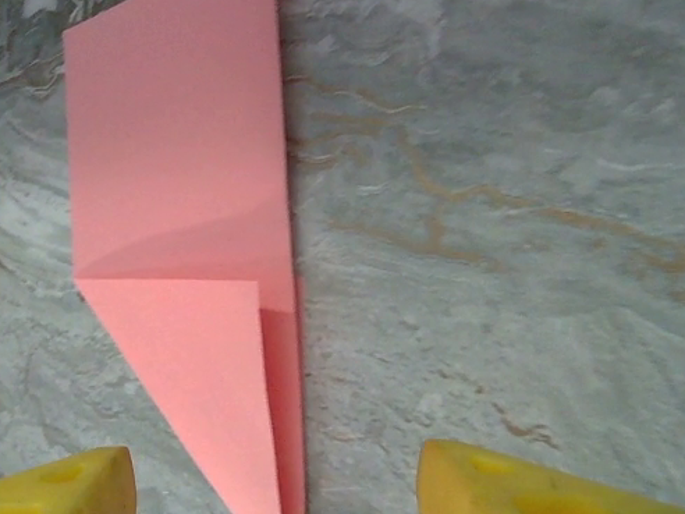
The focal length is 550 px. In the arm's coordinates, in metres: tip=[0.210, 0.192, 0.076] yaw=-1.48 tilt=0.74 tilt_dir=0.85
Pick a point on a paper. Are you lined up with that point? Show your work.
Paper: pixel (180, 217)
Spot straight below the gripper: (398, 407)
Error right in the image ≈ -0.072 m
Error up in the image ≈ 0.059 m
Image right, in the arm's axes = (cos(yaw), sin(yaw)) = (cos(-1.48), sin(-1.48)) = (0.091, -0.996)
Image up, in the arm's axes = (-sin(yaw), cos(yaw)) = (0.996, 0.091)
Move = error right · image right + error up · image up = -0.072 · (0.091, -0.996) + 0.059 · (0.996, 0.091) = (0.052, 0.077) m
New position = tip + move = (0.210, 0.192) + (0.052, 0.077) = (0.262, 0.269) m
Distance to move = √(0.052² + 0.077²) = 0.093 m
Lined up (within 0.02 m)? 0.093 ≥ 0.02, so no
